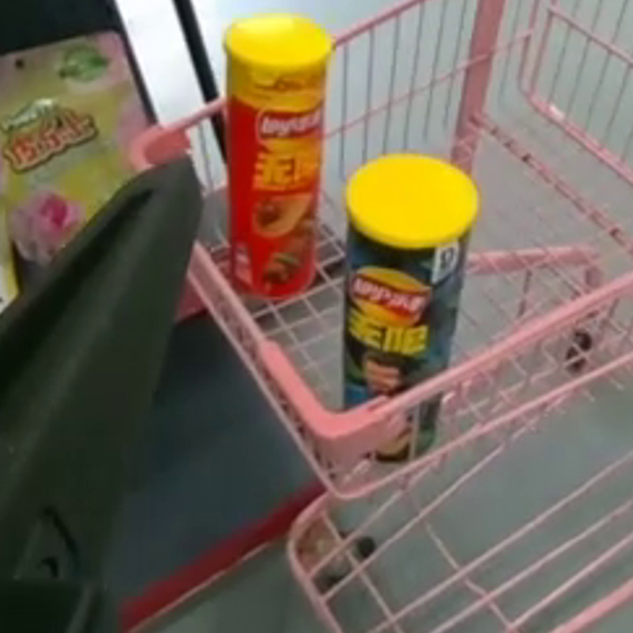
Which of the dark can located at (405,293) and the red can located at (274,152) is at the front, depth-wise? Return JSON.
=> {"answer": "dark can"}
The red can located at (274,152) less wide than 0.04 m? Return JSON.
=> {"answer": false}
